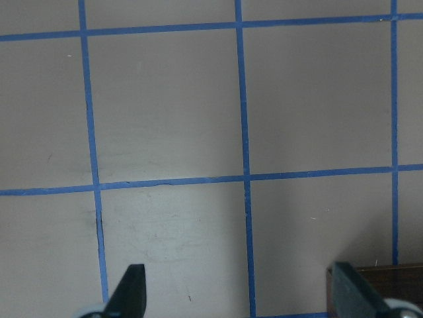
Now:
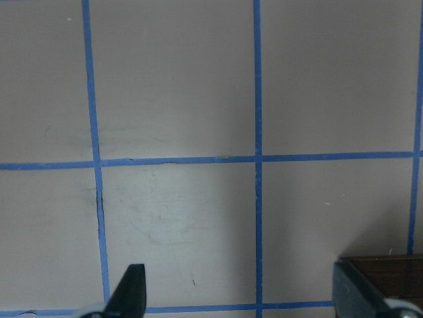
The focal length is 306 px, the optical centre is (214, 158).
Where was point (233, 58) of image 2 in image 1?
[220, 86]
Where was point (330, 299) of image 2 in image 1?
[323, 309]
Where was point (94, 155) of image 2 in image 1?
[93, 179]
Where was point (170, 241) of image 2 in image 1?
[166, 258]
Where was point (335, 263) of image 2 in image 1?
[325, 273]
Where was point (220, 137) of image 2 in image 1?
[210, 159]
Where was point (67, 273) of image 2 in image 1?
[68, 292]
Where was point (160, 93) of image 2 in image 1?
[154, 120]
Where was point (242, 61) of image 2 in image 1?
[228, 89]
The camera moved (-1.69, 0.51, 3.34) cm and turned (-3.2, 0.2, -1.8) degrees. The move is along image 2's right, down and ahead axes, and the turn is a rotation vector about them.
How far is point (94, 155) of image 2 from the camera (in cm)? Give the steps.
In image 1: (93, 179)
Lens distortion: small
Without the rotation = (93, 179) rotated by (3.2, -0.2, 1.8) degrees = (92, 158)
Disparity in y = 158 - 155 = 3 px, too small to triangulate
Estimated depth ≈ 45.7 cm
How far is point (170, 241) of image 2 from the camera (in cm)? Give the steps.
In image 1: (166, 258)
Lens distortion: small
Without the rotation = (166, 258) rotated by (3.2, -0.2, 1.8) degrees = (163, 238)
Disparity in x = 163 - 170 = -7 px, too small to triangulate
Estimated depth ≈ 47.7 cm
